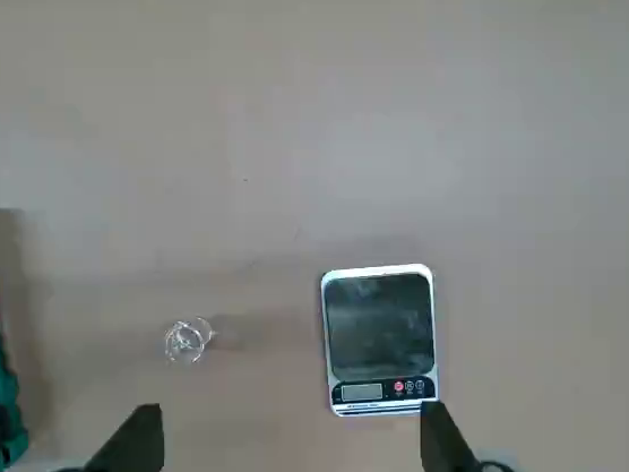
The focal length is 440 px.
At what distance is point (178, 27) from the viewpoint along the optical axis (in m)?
0.575

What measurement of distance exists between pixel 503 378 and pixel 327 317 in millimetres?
265

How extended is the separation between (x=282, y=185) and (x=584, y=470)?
589 millimetres

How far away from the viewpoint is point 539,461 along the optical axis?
60.7cm

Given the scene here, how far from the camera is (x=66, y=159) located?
1.932 feet

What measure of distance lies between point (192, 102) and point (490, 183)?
0.408 m

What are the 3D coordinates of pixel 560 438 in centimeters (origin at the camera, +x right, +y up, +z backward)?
(35.0, -28.8, -60.4)

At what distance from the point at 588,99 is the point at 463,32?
18.7 cm

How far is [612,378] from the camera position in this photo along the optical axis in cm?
59.7

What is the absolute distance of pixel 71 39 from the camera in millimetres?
578

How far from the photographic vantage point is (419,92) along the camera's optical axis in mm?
575

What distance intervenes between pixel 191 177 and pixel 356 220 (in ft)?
0.747

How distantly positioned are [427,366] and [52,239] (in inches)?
21.09

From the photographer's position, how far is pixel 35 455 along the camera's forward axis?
0.618 metres

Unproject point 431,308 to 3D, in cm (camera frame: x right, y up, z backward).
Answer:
(15.4, -9.5, -56.9)

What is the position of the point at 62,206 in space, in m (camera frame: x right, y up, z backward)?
(-0.340, 0.039, -0.593)

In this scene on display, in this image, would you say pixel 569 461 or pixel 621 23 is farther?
pixel 569 461

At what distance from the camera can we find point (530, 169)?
580 millimetres

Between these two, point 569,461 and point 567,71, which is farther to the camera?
point 569,461

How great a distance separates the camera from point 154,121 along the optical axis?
583 mm
